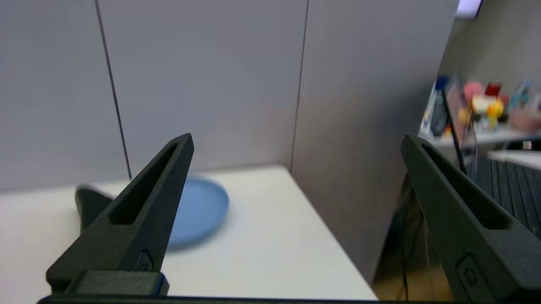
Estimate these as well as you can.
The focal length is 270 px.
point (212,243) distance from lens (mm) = 482
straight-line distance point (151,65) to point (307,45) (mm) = 327
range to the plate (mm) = 551
